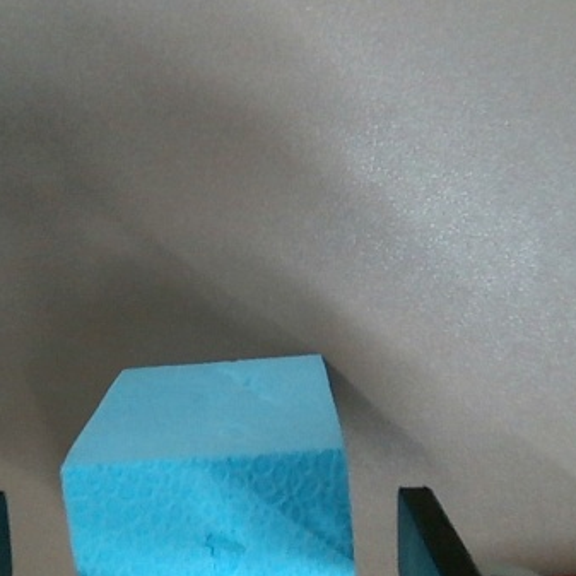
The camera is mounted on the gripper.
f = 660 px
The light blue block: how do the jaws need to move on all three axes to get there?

right 0.2 centimeters / up 2.0 centimeters / back 2.9 centimeters

